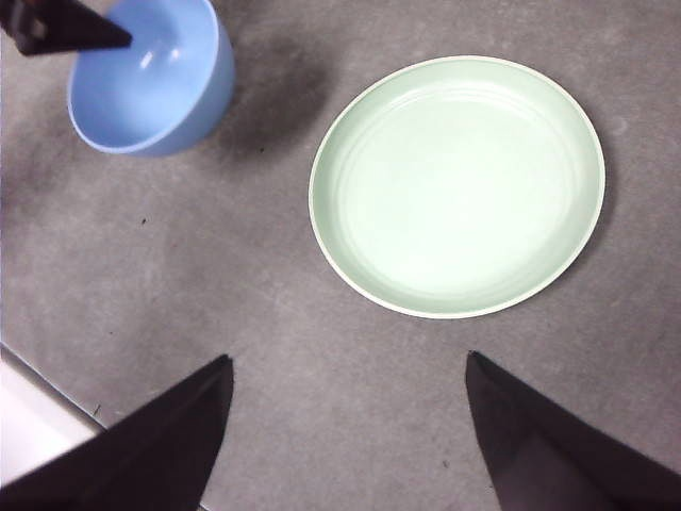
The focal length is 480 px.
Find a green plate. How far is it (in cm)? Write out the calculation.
Position in the image: (458, 181)
Edge pixels: (310, 187), (603, 187)
Size in the image = 603 - 310 = 293 px
Physical size ≈ 20.0 cm
Depth = focal length × physical size / size in the image = 480 × 20.0 / 293 = 32.8 cm
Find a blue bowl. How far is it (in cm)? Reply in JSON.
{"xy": [150, 98], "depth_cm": 39.8}
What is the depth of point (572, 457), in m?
0.075
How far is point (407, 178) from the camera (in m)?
0.365
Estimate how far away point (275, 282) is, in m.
0.371
